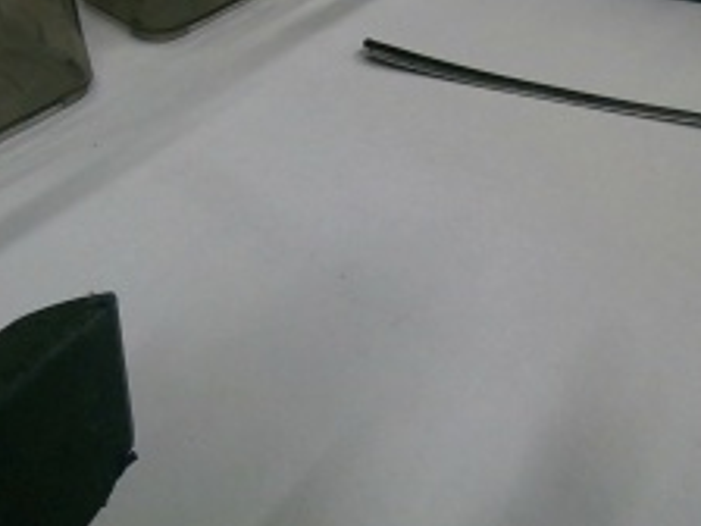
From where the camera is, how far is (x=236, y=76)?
21.5cm

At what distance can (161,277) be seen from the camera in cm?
16.4

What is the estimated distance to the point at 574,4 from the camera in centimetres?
26.5

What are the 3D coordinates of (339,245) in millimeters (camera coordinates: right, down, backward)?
(-2, -4, -174)

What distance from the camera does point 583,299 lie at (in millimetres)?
169

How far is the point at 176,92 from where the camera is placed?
20.8cm

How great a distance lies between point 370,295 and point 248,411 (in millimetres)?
41

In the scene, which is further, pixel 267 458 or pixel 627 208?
pixel 627 208

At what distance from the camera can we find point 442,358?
15.5 cm

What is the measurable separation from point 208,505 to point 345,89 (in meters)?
0.14

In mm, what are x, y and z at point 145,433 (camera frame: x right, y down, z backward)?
(-41, 34, -138)

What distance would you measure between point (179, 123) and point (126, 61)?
3.5 cm

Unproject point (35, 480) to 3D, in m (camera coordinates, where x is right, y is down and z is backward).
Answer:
(-0.030, 0.021, -0.067)

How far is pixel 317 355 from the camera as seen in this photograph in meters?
0.15

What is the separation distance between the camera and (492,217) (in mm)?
185

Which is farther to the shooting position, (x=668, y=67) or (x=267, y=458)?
(x=668, y=67)

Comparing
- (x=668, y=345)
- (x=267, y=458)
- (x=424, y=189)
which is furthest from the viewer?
(x=424, y=189)

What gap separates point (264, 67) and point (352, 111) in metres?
0.03

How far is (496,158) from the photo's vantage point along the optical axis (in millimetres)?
201

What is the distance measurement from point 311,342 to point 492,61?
0.434 feet

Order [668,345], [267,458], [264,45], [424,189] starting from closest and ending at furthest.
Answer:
[267,458]
[668,345]
[424,189]
[264,45]

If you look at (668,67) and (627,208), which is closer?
(627,208)
